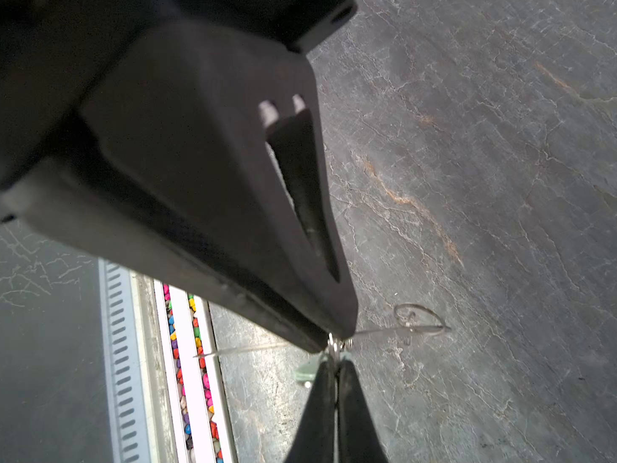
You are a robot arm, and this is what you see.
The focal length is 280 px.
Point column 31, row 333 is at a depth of 40.9 cm.
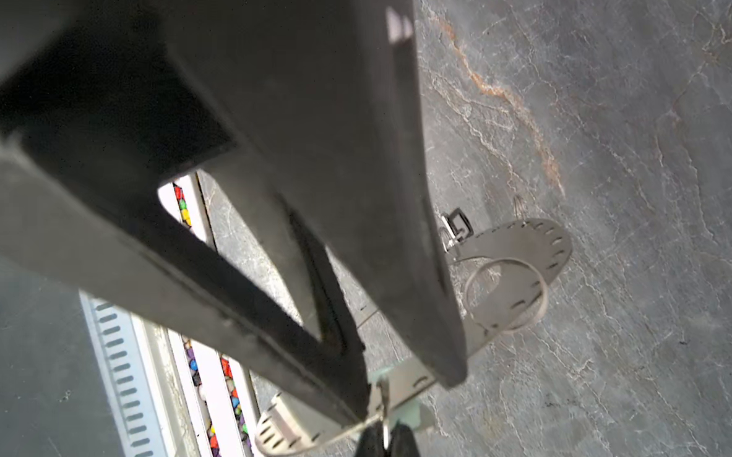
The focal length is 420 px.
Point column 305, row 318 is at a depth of 9.8 cm.
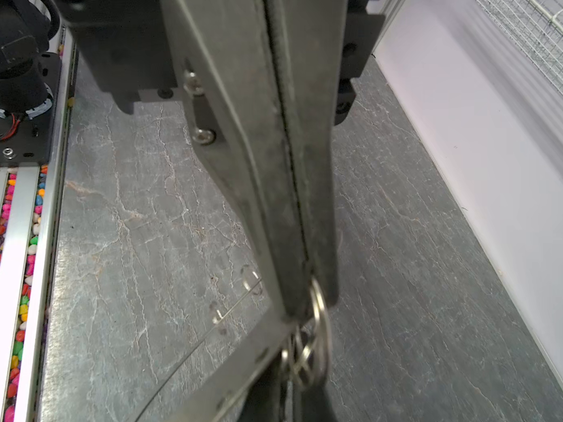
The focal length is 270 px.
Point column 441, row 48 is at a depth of 62.2 cm.
